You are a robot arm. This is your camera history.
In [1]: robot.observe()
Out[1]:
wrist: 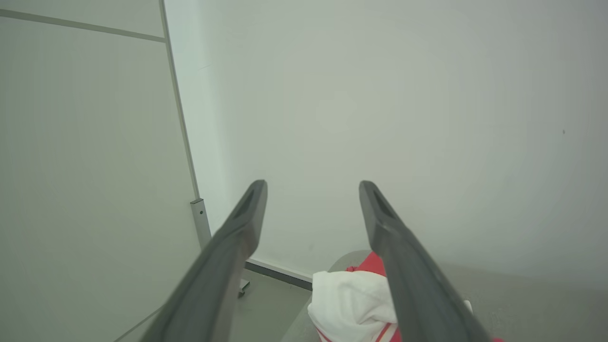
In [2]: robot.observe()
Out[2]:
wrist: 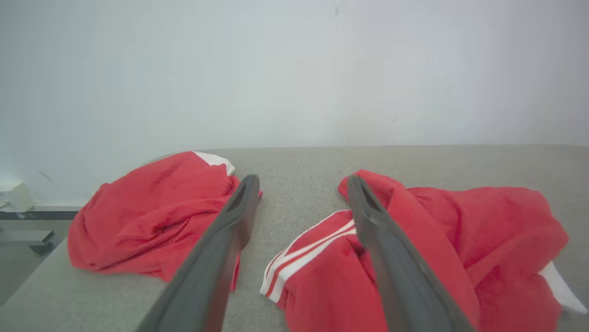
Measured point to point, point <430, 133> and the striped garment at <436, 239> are 22.0 inches apart.
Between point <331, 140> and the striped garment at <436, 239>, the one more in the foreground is the striped garment at <436, 239>.
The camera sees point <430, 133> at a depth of 25.0 inches.
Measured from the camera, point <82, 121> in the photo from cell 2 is 22.5 inches away.
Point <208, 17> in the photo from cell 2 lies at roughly 18.7 inches from the camera.
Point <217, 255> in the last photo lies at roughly 2.7 inches from the camera.
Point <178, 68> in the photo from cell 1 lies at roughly 28.6 inches from the camera.
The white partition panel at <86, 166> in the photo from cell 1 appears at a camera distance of 21.4 inches.
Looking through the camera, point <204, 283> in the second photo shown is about 2.4 inches away.
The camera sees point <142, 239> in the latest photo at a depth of 8.2 inches.
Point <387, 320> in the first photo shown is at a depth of 9.2 inches.
